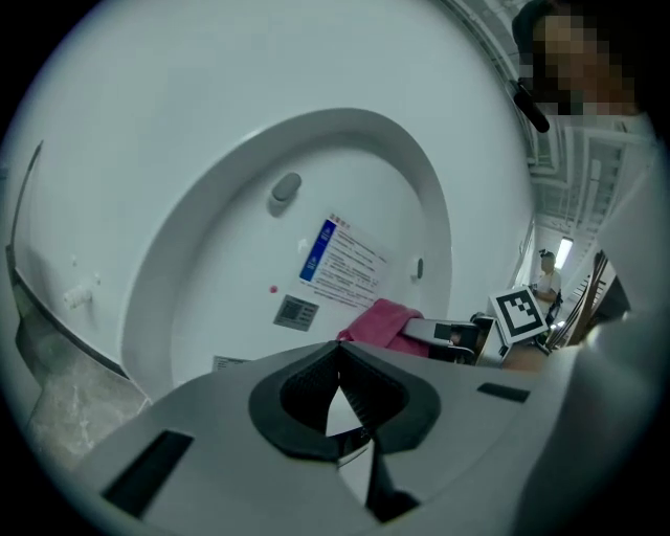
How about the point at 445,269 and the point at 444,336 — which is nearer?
the point at 444,336

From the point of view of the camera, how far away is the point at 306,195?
17.0 centimetres

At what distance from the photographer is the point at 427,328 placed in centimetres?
17.6

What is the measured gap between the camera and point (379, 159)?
214mm

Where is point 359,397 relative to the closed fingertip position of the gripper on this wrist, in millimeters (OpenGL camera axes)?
(7, -28, 29)

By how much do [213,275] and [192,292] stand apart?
0.092 feet

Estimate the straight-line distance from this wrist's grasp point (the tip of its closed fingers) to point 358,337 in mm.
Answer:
109

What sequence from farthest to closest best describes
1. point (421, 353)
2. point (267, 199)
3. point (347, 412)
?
point (347, 412), point (421, 353), point (267, 199)

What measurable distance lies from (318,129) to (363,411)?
0.254m

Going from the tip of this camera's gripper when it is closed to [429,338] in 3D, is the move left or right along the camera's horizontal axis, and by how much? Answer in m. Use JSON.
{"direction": "right", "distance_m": 0.108}

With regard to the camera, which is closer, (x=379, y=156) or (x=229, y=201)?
(x=229, y=201)

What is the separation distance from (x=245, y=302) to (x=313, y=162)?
17.6 cm

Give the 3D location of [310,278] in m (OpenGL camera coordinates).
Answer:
(-0.030, -0.015, -0.189)

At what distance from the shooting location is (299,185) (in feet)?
0.500

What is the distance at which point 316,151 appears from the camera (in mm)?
164

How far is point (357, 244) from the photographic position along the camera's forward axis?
0.216 metres

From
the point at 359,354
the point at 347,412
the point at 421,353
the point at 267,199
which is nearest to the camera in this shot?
the point at 359,354

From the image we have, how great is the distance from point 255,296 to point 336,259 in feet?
0.350

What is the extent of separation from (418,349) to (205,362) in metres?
0.269

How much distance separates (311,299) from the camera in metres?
0.194

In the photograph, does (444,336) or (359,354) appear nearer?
(359,354)

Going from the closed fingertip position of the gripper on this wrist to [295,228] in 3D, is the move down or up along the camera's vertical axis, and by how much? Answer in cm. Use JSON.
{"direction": "up", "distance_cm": 9.6}

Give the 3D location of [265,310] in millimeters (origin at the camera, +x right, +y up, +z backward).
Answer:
(-79, -49, -167)

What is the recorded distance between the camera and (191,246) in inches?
4.32

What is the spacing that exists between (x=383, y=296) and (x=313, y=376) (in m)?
0.205

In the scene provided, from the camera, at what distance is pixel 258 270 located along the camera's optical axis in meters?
0.157

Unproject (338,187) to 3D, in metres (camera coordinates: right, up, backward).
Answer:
(0.004, 0.100, -0.188)
